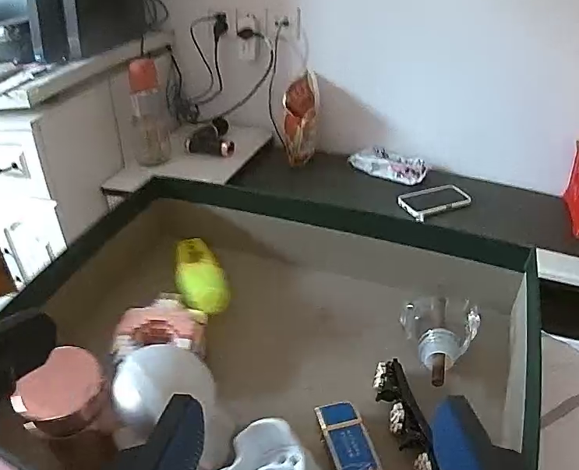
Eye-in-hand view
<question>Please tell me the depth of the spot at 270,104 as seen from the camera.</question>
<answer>124.8 cm</answer>
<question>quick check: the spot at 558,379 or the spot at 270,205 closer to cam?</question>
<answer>the spot at 558,379</answer>
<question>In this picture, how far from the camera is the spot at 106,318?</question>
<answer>29.5 cm</answer>
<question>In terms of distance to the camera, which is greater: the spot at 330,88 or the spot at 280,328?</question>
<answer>the spot at 330,88</answer>
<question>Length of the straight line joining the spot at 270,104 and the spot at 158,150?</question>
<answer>32.2 cm</answer>
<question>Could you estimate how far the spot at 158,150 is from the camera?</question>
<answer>113.3 cm</answer>
